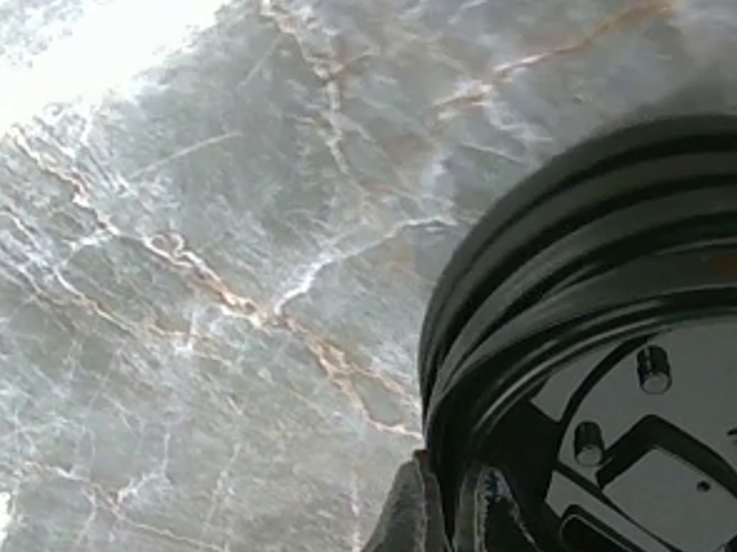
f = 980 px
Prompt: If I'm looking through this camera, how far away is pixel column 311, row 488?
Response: 0.217 meters.

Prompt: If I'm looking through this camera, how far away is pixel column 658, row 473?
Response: 0.153 meters.

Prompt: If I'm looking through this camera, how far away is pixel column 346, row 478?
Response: 0.215 meters.

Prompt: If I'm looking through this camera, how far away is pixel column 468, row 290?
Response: 0.159 meters.

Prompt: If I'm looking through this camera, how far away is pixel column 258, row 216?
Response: 0.182 meters.

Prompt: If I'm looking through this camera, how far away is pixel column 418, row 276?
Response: 0.188 meters.

